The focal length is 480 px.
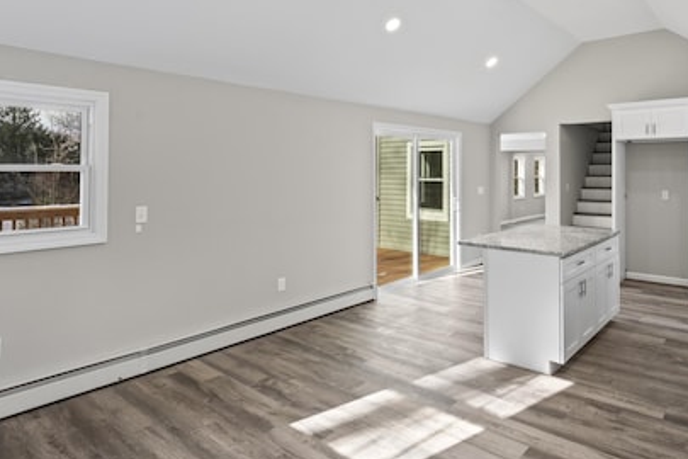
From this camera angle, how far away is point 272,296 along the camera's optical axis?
4625mm

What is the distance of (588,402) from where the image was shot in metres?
2.89

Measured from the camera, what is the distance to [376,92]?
503 cm

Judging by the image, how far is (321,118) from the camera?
4.81m

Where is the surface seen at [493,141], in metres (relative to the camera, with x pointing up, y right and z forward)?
(1.35, 2.32, 6.99)

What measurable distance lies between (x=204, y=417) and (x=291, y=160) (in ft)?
7.60

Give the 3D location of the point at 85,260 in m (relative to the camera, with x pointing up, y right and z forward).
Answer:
(-0.18, -1.67, 3.56)

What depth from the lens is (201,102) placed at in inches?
156

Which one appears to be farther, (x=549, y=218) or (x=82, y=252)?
(x=549, y=218)

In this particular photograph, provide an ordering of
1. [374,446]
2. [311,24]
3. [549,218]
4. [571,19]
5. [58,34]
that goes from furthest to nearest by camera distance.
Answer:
1. [549,218]
2. [571,19]
3. [311,24]
4. [58,34]
5. [374,446]

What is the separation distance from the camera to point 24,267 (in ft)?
11.0

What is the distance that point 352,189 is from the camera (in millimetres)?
5189

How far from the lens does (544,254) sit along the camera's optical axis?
10.5ft

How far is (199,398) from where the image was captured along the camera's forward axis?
3.39 meters

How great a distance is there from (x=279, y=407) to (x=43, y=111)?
242 cm

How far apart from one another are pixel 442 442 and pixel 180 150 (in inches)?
110

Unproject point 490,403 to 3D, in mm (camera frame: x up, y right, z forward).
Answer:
(-1071, 928, 2994)

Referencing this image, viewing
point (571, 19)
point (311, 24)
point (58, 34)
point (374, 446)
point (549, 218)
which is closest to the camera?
point (374, 446)

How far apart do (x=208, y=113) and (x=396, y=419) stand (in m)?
2.71

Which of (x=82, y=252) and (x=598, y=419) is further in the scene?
(x=82, y=252)

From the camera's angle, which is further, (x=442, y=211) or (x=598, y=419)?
(x=442, y=211)

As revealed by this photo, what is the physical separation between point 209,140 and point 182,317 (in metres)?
1.40

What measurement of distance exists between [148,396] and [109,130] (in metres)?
1.79
